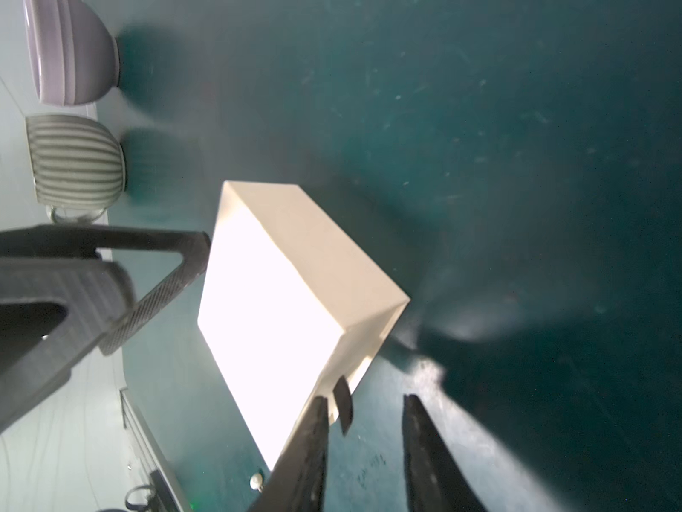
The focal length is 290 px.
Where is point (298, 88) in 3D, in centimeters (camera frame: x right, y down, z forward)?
(-2.0, -7.5, 13.8)

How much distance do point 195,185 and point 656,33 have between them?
0.25m

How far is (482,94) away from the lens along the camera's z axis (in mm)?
82

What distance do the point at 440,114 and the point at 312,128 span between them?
63mm

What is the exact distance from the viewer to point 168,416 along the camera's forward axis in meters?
0.37

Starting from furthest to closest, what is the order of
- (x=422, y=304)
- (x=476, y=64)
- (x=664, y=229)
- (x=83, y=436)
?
1. (x=83, y=436)
2. (x=422, y=304)
3. (x=476, y=64)
4. (x=664, y=229)

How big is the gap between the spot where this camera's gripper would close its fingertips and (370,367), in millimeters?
30

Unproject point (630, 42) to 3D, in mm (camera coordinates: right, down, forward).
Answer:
(66, -45, 60)

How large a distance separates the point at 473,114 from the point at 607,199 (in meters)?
0.04

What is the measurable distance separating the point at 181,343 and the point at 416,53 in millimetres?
312

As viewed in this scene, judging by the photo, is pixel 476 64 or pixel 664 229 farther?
pixel 476 64

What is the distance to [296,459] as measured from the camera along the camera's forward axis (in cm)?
7.3

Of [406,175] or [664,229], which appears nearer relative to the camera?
[664,229]

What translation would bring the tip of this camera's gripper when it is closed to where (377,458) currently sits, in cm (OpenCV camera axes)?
(1.0, 3.5, 3.3)

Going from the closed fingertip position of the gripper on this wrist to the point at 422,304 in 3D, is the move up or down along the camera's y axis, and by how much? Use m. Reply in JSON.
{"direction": "up", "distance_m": 0.032}

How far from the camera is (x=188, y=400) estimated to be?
30.4 cm

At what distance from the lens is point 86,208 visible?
1.212 feet

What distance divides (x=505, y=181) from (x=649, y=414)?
0.06 meters

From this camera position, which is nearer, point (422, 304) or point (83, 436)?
point (422, 304)

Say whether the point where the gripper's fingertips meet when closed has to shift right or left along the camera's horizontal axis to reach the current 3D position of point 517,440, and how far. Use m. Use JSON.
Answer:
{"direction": "right", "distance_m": 0.049}

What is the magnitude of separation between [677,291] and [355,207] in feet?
0.31

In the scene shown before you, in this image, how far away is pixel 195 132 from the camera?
0.729 feet

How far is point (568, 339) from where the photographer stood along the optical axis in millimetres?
74

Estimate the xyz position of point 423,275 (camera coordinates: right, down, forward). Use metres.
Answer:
(0.030, 0.007, 0.103)

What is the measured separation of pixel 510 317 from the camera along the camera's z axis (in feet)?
0.28

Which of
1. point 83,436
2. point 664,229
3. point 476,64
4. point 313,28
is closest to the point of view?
point 664,229

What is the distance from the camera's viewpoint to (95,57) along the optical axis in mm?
321
